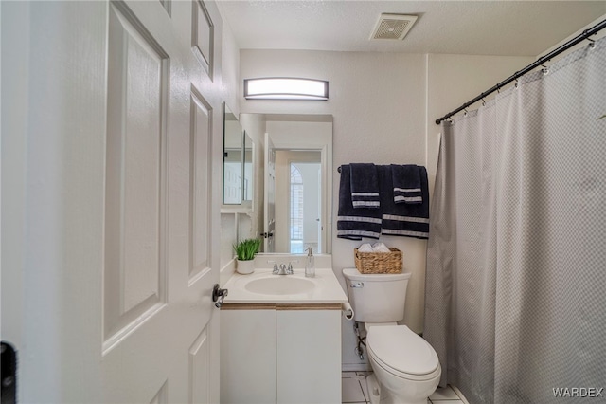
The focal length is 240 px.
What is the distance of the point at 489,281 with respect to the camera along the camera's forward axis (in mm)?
1306

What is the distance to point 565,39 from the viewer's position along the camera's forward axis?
5.21ft

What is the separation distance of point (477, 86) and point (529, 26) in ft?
1.29

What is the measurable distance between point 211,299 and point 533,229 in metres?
1.43

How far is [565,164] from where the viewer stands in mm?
1007

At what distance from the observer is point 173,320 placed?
560mm

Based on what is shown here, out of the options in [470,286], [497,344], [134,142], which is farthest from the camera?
[470,286]

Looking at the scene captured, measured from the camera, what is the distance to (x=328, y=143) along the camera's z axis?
178 centimetres

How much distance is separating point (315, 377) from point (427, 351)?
1.98 feet

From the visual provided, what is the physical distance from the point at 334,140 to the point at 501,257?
1197mm

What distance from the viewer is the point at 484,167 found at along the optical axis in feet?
4.56

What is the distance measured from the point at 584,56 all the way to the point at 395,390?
63.9 inches

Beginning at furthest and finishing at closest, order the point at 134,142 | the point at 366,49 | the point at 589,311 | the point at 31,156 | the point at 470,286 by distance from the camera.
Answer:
1. the point at 366,49
2. the point at 470,286
3. the point at 589,311
4. the point at 134,142
5. the point at 31,156

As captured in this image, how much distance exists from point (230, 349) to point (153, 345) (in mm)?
866

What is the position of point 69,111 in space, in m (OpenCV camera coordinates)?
(-0.29, -0.11, 0.30)

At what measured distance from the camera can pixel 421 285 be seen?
1.79m

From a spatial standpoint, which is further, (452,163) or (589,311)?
(452,163)

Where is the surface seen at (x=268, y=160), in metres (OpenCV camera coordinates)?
(-0.25, -0.30, 1.79)

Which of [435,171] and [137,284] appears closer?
[137,284]

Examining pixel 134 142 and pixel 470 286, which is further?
pixel 470 286

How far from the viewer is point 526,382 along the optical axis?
1141mm

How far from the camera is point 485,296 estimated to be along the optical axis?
4.33 feet

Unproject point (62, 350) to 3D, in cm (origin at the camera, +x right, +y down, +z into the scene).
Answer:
(-29, 18, 29)
